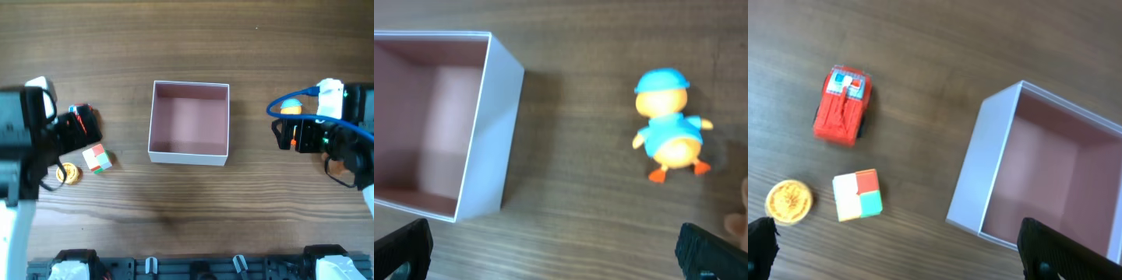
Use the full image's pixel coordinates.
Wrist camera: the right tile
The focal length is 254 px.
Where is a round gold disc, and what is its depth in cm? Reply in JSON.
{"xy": [788, 202], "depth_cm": 30.1}
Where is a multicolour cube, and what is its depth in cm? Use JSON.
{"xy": [858, 195], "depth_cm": 29.4}
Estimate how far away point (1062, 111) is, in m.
0.348
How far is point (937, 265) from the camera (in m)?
0.353
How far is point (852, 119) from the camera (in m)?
0.283
